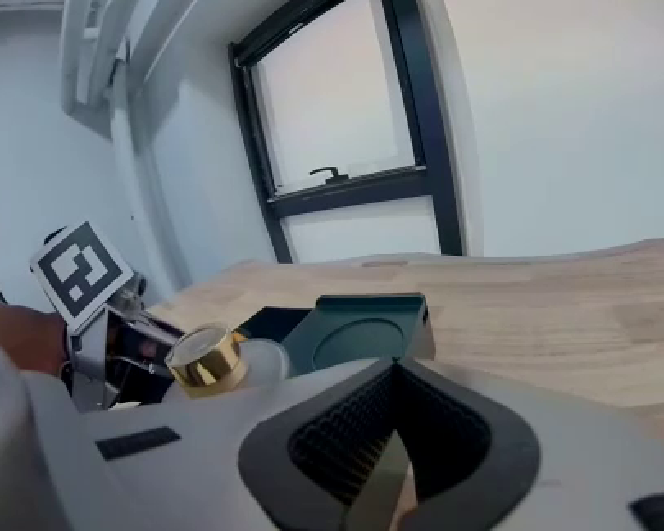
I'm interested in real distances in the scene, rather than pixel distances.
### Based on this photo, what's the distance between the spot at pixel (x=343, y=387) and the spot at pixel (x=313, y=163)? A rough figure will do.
104 centimeters.

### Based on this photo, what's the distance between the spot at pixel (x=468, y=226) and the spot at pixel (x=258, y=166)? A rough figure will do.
96 centimeters.

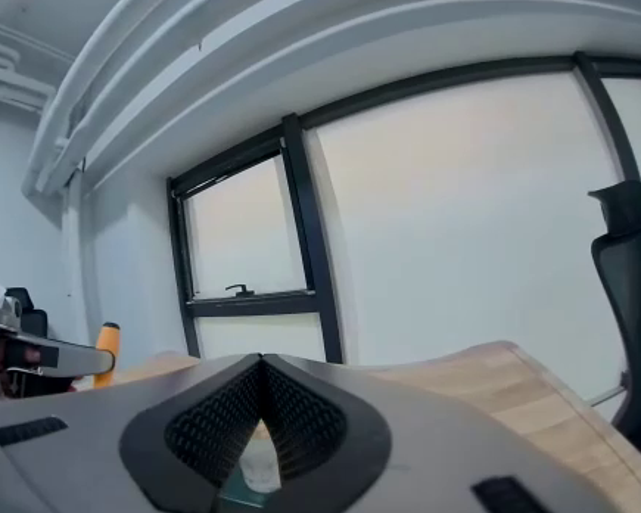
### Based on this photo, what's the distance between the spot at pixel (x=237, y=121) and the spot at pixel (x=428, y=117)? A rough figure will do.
85 centimeters.

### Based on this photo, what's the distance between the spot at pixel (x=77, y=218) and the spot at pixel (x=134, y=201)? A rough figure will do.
58 centimeters.

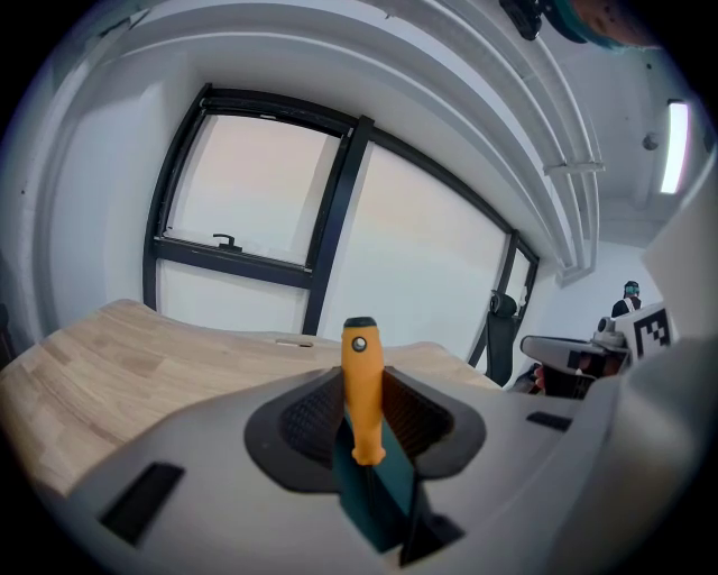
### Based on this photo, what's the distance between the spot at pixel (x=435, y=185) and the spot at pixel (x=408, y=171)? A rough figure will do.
22 centimeters.

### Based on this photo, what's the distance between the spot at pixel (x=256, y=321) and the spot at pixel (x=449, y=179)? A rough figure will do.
139 centimeters.

